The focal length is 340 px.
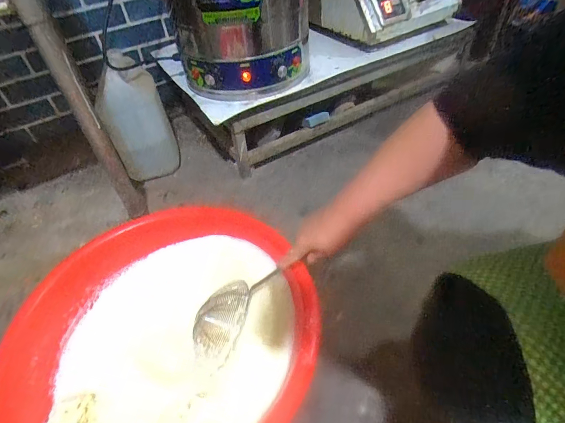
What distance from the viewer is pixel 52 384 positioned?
1.962ft

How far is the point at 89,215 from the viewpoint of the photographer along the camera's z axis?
3.435ft

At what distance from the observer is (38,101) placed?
113.8 centimetres

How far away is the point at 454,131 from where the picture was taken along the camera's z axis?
39.1 cm

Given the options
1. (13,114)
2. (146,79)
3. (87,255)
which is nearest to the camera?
(87,255)

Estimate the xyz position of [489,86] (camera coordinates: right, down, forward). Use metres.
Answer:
(0.213, -0.129, 0.355)

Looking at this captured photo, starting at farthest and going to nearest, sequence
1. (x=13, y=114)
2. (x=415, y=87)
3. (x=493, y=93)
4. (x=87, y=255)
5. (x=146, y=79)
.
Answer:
(x=415, y=87) → (x=13, y=114) → (x=146, y=79) → (x=87, y=255) → (x=493, y=93)

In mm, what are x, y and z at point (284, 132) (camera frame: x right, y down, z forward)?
(5, -250, 1096)

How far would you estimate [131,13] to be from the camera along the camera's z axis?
1115 millimetres

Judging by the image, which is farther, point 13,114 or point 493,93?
point 13,114

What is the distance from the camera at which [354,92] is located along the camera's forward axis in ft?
3.750

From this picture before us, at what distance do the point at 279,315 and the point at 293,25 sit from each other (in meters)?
0.746

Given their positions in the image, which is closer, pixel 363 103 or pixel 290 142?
pixel 290 142

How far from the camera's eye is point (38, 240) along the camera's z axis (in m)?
1.000

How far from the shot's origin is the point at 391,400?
0.611 m

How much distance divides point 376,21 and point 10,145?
4.155 ft

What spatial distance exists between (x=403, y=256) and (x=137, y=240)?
615mm

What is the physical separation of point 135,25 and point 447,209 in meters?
1.118

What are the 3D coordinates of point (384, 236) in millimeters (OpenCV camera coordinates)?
(252, 61, 852)

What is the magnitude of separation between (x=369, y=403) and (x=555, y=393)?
16.96 inches

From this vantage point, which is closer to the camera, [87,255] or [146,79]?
[87,255]

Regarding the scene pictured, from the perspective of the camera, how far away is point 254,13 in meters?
0.784

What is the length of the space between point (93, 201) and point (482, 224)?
112.6cm
